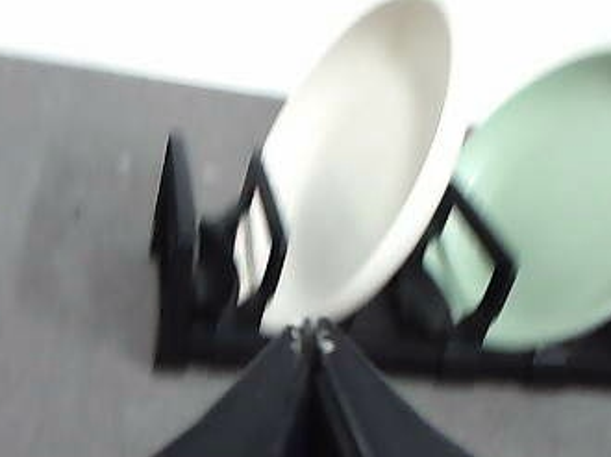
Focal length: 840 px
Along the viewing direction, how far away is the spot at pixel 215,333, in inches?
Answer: 17.0in
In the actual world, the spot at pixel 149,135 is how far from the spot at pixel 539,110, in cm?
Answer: 29.9cm
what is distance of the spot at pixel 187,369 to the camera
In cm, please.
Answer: 43.0cm
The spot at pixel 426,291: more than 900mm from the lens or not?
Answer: no
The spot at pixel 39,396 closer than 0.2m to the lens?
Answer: no
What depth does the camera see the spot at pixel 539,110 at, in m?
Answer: 0.547m
